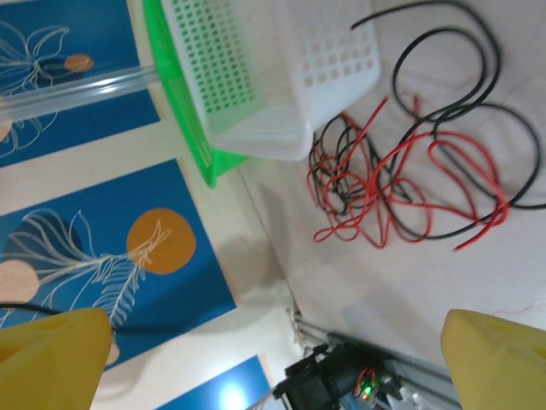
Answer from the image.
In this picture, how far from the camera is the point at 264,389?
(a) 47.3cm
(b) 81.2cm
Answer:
b
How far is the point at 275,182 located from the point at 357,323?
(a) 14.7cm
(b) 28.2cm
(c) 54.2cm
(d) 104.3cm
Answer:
b
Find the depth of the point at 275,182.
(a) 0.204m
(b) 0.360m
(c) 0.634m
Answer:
c
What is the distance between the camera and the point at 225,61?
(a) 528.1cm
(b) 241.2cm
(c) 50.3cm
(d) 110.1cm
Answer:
c
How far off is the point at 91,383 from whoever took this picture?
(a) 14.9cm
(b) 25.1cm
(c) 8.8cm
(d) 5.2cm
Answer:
c
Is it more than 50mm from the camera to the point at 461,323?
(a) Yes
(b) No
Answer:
a
